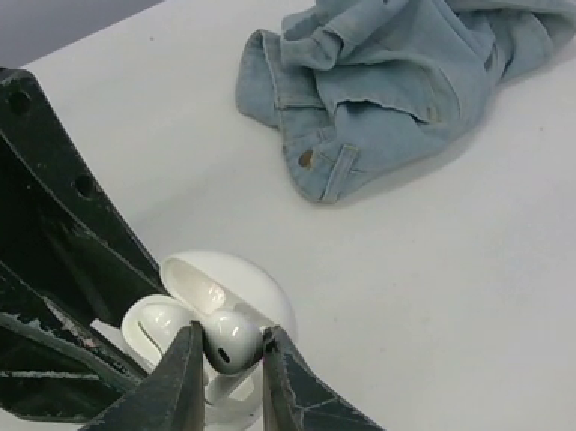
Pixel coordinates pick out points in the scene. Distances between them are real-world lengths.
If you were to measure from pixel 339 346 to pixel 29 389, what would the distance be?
293 millimetres

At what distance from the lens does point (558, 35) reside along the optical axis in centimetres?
60.8

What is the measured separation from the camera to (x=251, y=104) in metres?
0.577

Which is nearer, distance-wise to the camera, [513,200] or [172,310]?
[172,310]

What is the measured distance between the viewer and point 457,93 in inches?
20.79

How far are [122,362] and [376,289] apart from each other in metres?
0.334

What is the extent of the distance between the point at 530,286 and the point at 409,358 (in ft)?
0.393

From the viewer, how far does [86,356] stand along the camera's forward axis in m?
0.164

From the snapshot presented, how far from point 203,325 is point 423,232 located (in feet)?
1.300

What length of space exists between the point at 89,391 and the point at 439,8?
494mm

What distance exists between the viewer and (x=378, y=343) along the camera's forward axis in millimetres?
450

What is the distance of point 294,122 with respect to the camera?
0.557 m

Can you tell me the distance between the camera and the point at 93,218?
0.184m

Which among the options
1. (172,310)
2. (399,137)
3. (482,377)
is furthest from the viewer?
(399,137)

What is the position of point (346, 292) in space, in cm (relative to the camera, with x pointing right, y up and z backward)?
(4.7, -6.2, -47.5)

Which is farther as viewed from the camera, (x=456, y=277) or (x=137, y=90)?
(x=137, y=90)

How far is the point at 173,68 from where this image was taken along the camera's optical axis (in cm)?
62.6

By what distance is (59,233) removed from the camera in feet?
0.641

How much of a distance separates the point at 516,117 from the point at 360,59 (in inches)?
6.37

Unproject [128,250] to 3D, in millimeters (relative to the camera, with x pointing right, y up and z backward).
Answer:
(-51, -11, -185)

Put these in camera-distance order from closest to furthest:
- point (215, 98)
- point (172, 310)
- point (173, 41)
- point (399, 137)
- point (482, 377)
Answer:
point (172, 310), point (482, 377), point (399, 137), point (215, 98), point (173, 41)

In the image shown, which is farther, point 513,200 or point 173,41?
point 173,41

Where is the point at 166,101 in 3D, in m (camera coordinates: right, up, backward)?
(-0.124, 0.114, -0.598)
